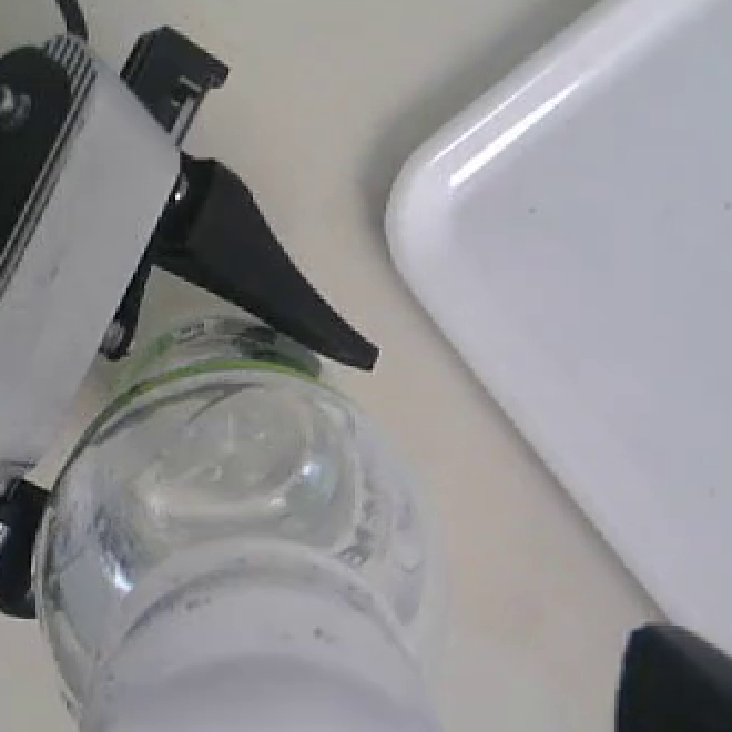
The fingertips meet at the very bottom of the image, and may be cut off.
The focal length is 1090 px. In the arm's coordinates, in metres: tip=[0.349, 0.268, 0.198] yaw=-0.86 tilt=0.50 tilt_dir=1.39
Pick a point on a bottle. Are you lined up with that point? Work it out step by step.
Bottle: pixel (238, 586)
Where the gripper would land: (269, 713)
Gap right in the image ≈ -0.005 m
Gap up in the image ≈ 0.013 m
Image right, in the arm's axes = (cos(yaw), sin(yaw)) = (cos(-0.86), sin(-0.86)) = (0.652, -0.758)
Image up, in the arm's axes = (-sin(yaw), cos(yaw)) = (0.758, 0.652)
Move = gap right × image right + gap up × image up = -0.005 × (0.652, -0.758) + 0.013 × (0.758, 0.652) = (0.007, 0.012) m
Target = tip + move = (0.349, 0.268) + (0.007, 0.012) = (0.356, 0.280) m
Distance to move = √(0.007² + 0.012²) = 0.014 m
Lined up (within 0.02 m)? 0.014 < 0.02, so yes
